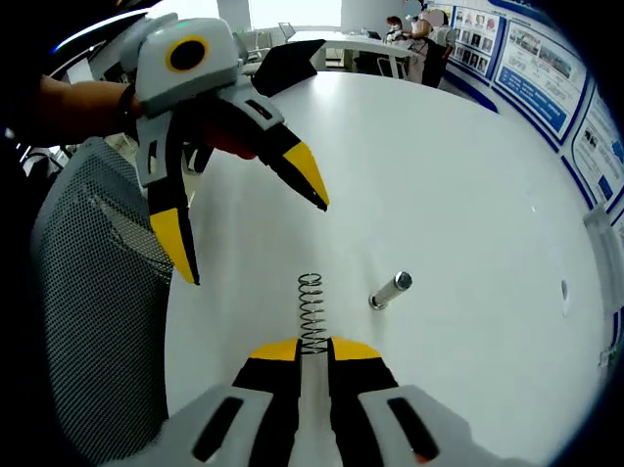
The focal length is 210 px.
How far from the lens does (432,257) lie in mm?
180

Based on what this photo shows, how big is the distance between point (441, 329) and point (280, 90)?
519 mm

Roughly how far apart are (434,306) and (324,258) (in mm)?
112

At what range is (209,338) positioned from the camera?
146 millimetres

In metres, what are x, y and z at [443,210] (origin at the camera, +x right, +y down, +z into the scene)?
(0.155, -0.028, 0.209)

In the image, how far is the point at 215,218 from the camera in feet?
0.68

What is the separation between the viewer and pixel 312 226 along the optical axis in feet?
0.66

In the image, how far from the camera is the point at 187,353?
0.14 metres

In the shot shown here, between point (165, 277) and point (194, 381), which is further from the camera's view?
point (165, 277)

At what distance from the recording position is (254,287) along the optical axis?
170mm

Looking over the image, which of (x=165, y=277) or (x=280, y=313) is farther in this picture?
(x=165, y=277)

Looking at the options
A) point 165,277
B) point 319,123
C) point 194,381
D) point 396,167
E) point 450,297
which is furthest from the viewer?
point 319,123

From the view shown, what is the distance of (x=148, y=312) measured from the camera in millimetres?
158

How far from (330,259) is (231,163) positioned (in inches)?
7.43

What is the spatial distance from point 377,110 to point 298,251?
0.33m

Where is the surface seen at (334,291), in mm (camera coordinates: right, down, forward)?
(19, 48, 167)

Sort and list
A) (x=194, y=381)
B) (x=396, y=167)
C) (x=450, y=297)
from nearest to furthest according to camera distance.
(x=194, y=381) < (x=450, y=297) < (x=396, y=167)

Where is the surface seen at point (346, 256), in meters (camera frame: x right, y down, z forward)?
(0.031, 0.020, 0.183)

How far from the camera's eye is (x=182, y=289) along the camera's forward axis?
168mm

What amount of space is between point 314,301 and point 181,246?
11.0cm

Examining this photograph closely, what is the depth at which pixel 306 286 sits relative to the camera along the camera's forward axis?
0.557ft

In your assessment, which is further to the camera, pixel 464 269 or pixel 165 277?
pixel 165 277

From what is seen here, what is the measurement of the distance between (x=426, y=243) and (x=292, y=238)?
0.14 metres
